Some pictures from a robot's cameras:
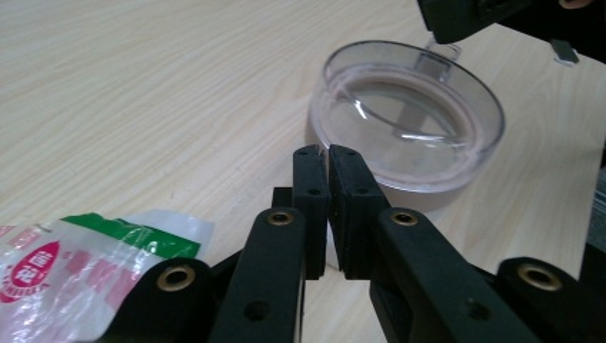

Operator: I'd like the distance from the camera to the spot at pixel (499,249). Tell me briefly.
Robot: Maybe 8.0 inches.
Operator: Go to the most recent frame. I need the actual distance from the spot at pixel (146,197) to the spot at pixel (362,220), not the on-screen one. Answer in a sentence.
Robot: It's about 6.9 inches.
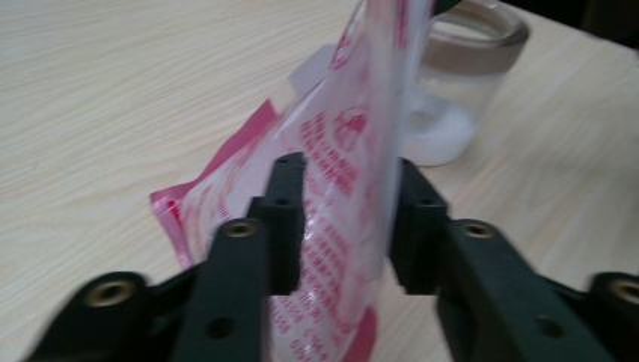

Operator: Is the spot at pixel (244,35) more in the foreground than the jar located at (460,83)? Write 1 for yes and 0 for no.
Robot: 0
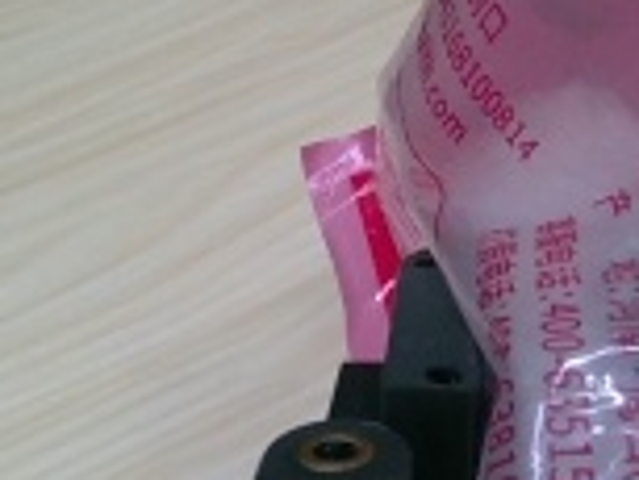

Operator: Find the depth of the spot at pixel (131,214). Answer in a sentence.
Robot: It's roughly 10.9 inches from the lens.
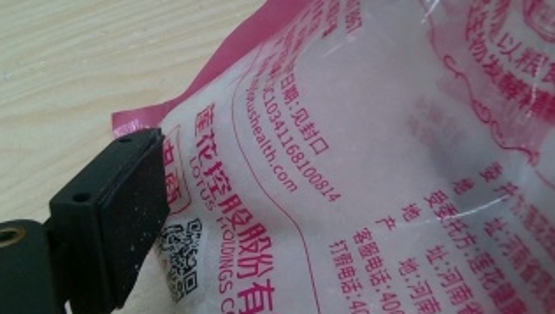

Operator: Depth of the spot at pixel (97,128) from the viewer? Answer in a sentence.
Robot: It's about 5.9 inches away.
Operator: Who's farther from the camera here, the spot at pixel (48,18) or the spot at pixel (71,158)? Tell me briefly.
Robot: The spot at pixel (48,18), I'd say.
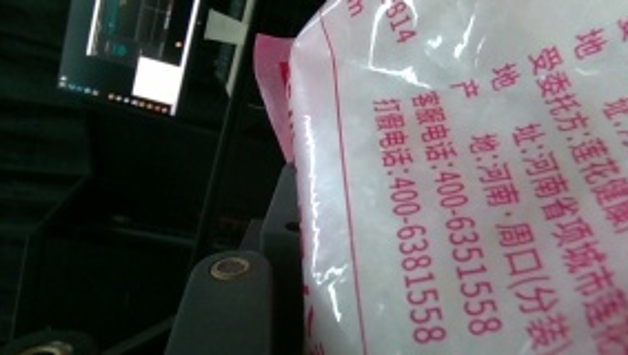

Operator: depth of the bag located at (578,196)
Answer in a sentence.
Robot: It's about 3.1 inches away.
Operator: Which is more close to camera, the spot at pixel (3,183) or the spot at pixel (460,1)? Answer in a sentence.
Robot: The spot at pixel (460,1) is the nearer one.
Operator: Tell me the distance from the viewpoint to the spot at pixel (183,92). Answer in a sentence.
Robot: The camera is 77.4 inches from the spot at pixel (183,92).
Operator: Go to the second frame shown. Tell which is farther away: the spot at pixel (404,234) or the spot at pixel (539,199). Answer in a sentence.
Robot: The spot at pixel (539,199) is more distant.
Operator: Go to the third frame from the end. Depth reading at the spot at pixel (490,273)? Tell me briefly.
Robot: 3.6 inches.
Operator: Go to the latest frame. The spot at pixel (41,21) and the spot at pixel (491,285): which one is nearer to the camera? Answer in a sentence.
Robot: The spot at pixel (491,285) is nearer.
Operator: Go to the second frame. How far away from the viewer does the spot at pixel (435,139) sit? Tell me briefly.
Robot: Depth: 8.4 inches.
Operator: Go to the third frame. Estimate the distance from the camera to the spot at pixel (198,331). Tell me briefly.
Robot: Somewhere near 9.6 inches.
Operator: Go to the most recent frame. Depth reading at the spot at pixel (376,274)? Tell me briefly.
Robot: 3.0 inches.
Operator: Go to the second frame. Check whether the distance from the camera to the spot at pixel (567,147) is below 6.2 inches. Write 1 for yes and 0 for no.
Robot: 0
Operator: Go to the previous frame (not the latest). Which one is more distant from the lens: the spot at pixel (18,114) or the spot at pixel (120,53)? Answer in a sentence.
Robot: The spot at pixel (120,53) is more distant.
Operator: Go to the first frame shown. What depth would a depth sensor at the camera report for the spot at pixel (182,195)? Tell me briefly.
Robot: Close to 8.3 inches.
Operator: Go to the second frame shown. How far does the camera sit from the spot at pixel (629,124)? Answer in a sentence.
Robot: I'd estimate 11.5 inches.
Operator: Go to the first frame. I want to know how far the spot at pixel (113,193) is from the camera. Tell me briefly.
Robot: Looks like 8.1 inches.
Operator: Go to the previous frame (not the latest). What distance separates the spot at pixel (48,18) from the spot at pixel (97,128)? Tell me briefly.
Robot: 3.5 inches
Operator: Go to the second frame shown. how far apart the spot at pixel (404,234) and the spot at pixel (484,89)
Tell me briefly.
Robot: About 5.7 inches, straight-line.
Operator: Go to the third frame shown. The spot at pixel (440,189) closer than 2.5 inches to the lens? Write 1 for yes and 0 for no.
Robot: 0
